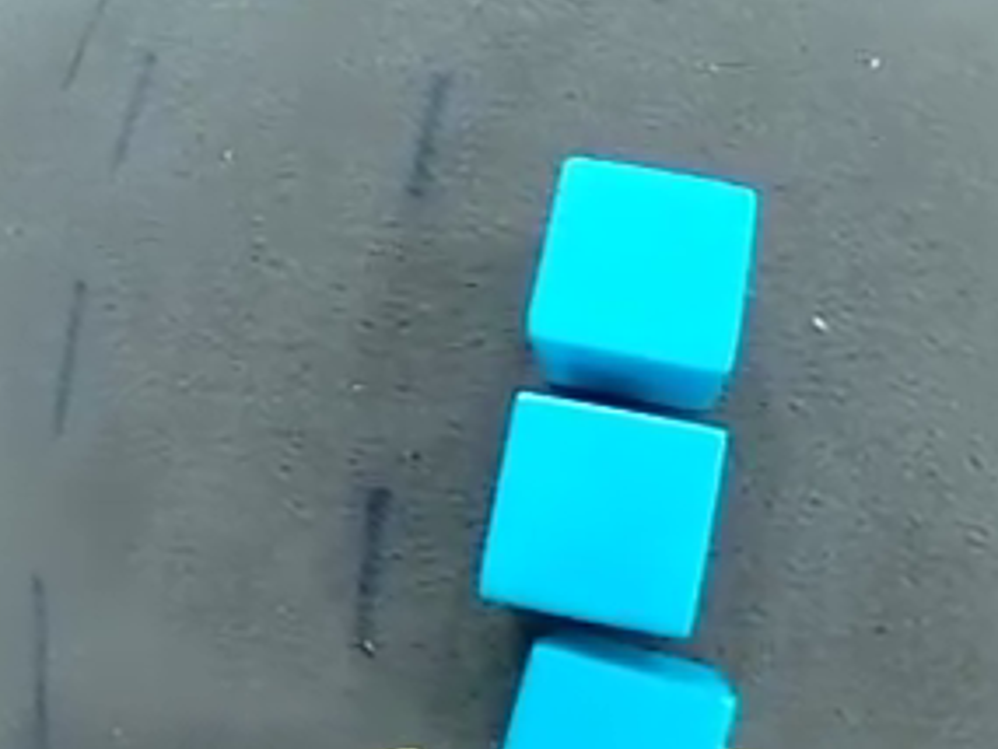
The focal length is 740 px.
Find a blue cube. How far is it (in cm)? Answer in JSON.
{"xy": [646, 260], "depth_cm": 10.3}
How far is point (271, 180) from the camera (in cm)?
14.0
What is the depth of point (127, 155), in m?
0.145
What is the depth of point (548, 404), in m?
0.103
